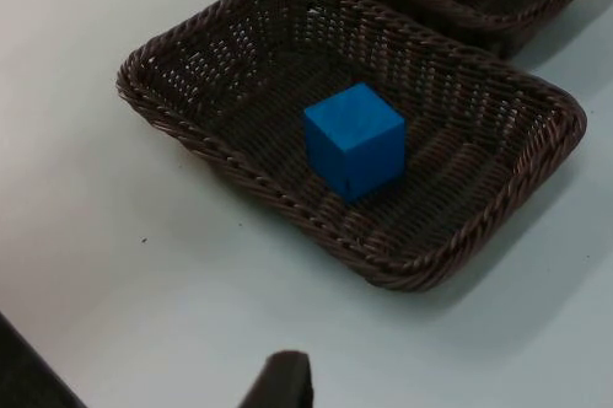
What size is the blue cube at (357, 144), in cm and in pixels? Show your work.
Physical size ≈ 6.9 cm
Endpoints: (331, 96), (380, 186)
Size in pixels = √((380 - 331)² + (186 - 96)²) = 102 px
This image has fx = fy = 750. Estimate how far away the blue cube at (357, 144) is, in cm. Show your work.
Depth = focal length × physical size / size in pixels = 750 × 6.9 / 102 = 50.7 cm
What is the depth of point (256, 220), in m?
0.515
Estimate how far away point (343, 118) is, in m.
0.487
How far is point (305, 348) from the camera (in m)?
0.446
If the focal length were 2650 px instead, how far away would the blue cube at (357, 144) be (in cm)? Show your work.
Depth = focal length × physical size / size in pixels = 2650 × 6.9 / 102 = 179.3 cm
